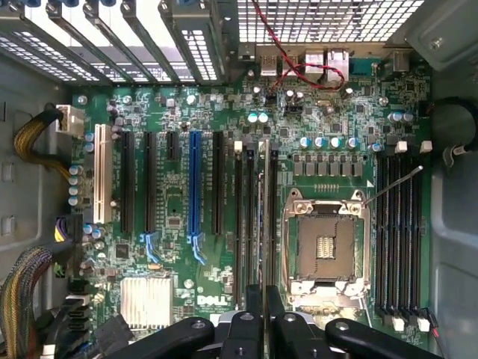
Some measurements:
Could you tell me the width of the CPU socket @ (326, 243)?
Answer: 0.077 metres.
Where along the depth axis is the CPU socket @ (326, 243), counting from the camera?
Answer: 0.260 metres.
